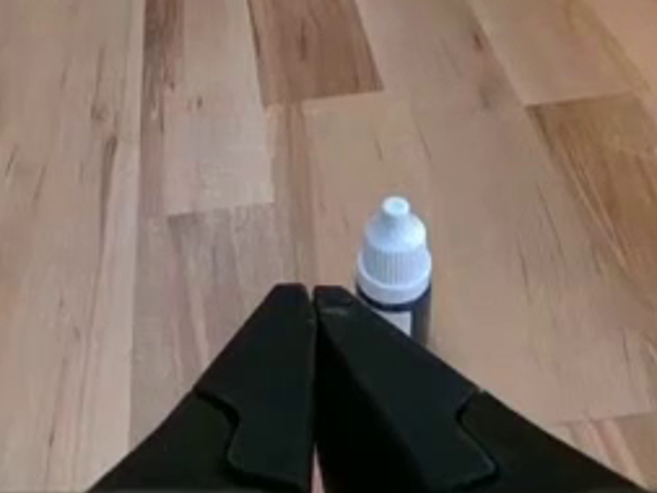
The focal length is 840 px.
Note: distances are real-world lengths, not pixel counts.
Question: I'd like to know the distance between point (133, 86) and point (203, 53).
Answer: 3 cm

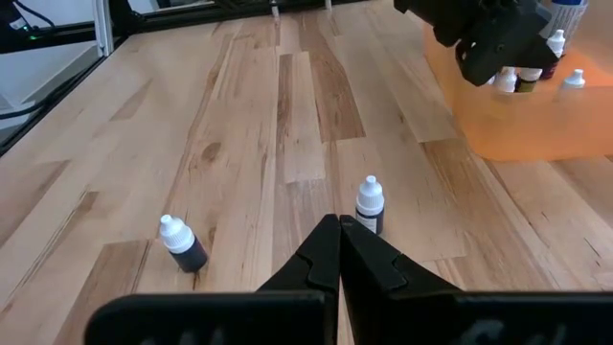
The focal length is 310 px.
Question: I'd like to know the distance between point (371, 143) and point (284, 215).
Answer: 11 cm

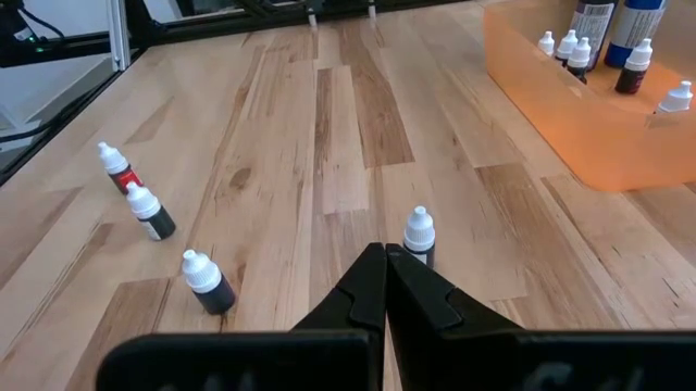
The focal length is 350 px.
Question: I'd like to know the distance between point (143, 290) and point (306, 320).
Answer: 22 cm

